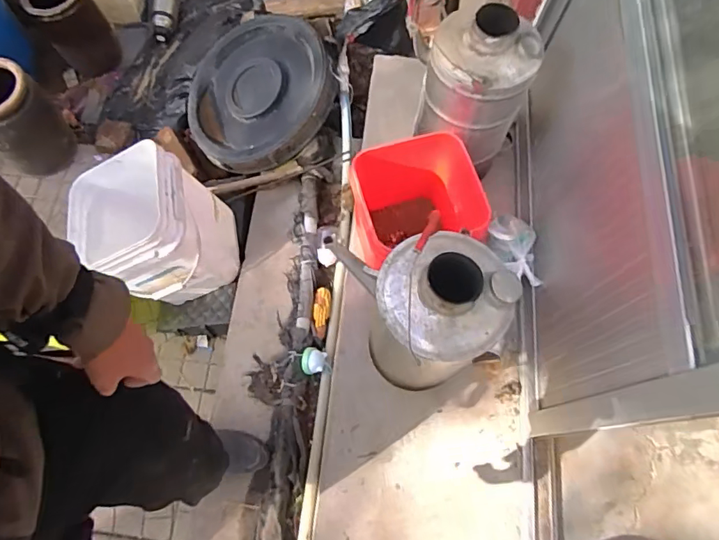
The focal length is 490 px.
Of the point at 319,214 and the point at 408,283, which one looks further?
the point at 319,214

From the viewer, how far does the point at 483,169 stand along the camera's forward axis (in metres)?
1.284

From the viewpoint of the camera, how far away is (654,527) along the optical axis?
40.21 inches

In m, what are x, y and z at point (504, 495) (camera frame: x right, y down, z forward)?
(0.297, 0.464, 1.039)

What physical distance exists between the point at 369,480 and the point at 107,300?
734mm

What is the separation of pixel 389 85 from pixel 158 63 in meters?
0.900

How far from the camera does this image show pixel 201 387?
1.401m

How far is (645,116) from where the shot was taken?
0.776m

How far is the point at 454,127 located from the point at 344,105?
51.7 cm

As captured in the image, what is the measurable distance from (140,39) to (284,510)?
1736 mm

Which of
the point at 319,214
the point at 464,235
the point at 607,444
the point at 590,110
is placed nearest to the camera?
the point at 464,235

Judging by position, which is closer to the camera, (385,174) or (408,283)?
(408,283)

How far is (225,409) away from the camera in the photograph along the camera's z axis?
1.252 metres

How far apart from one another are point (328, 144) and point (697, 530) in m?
1.259

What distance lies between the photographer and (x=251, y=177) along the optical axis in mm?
1467

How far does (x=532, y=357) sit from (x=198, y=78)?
1.341 m

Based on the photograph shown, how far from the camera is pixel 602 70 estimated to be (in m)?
1.226

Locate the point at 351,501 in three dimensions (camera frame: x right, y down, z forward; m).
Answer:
(-0.017, 0.484, 1.037)

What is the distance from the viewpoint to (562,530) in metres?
1.005

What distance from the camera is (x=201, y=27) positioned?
1.838 metres

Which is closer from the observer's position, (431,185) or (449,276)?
(449,276)

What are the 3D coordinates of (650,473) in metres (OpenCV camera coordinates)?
(0.596, 0.417, 1.053)

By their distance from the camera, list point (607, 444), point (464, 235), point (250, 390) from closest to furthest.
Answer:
1. point (464, 235)
2. point (607, 444)
3. point (250, 390)
